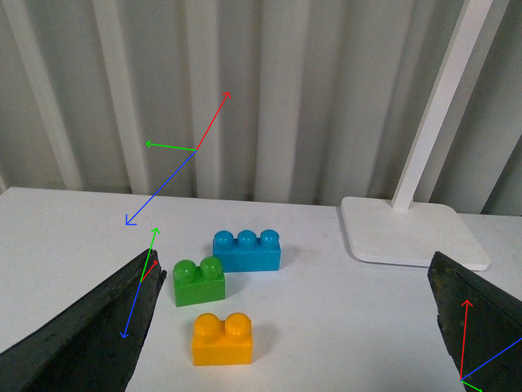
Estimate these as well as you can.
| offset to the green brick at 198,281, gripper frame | Left: 8.7 cm, down: 22.4 cm, forward: 22.4 cm |
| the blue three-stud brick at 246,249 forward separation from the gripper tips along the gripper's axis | 28.8 cm |
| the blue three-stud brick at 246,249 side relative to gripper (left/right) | Left |
